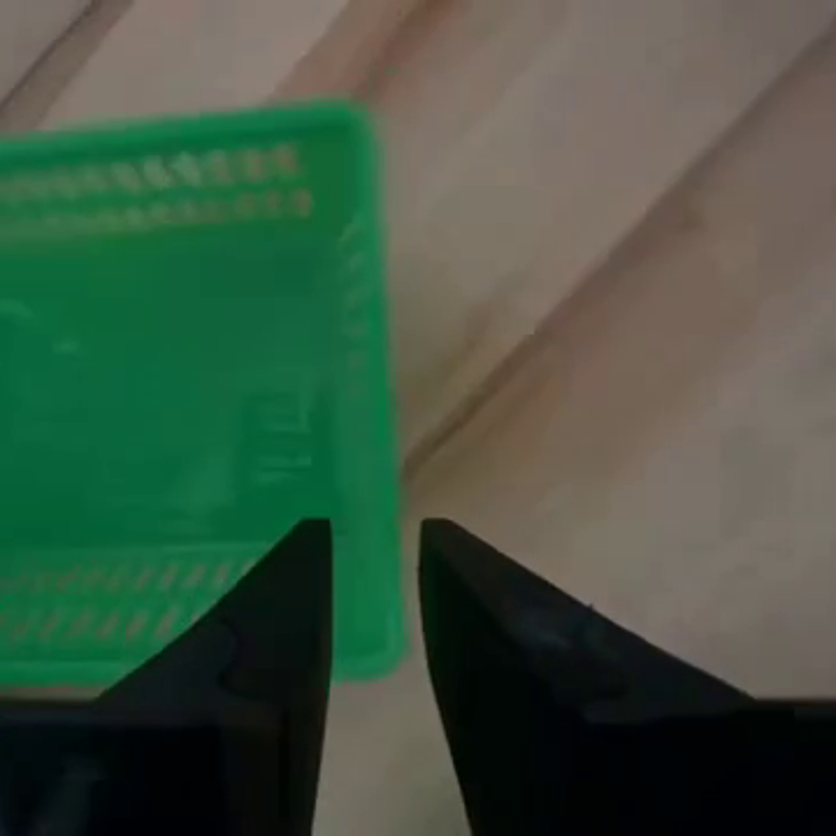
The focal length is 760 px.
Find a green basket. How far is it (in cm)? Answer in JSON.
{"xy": [35, 335], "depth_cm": 20.7}
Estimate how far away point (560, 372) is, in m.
0.196
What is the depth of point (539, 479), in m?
0.200
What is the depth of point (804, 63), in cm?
18.1
